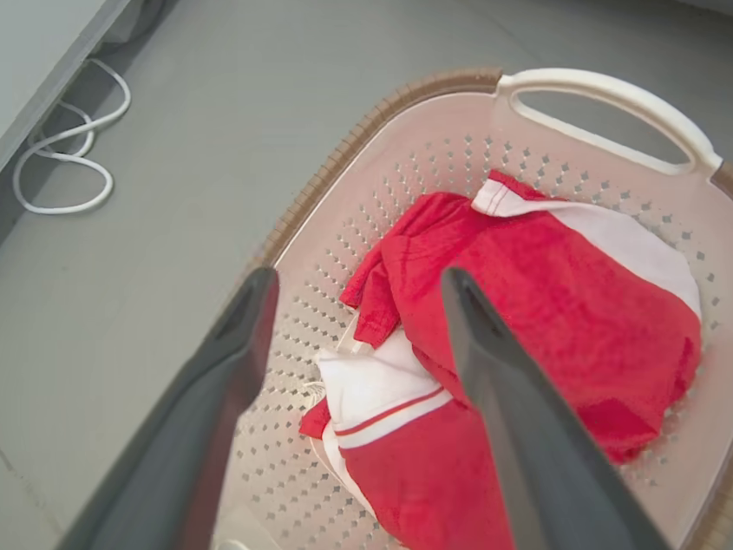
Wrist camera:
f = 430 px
range delta the point at (0,97) minus the clothing at (564,297) (millimetres):
160
depth reading for the point at (533,147) (millimetres):
255
depth at the point at (54,272) (millimetres):
472
the point at (566,361) depth (millimetres):
239
depth at the point at (656,42) (millimetres):
368
the point at (709,475) distance from viewpoint (millimetres):
172
